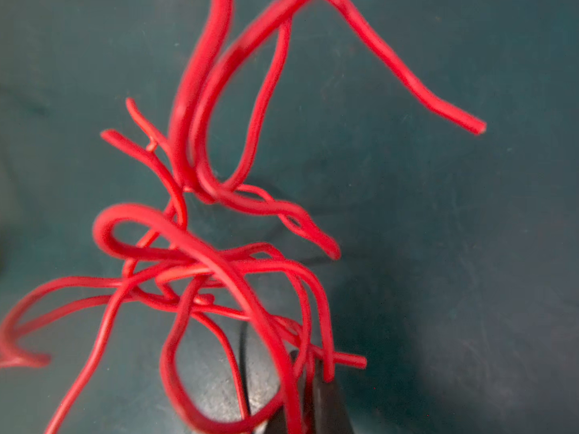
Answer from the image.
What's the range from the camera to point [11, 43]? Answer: 18.0 centimeters
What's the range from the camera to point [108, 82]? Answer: 15.6 centimeters
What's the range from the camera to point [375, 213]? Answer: 11.0 centimeters
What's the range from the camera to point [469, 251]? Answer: 9.9 centimeters
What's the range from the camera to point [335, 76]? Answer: 11.9 centimeters
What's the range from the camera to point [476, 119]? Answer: 10.1 centimeters
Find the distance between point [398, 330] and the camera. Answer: 10.5 centimeters
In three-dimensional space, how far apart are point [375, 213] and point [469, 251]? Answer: 3.7 centimeters
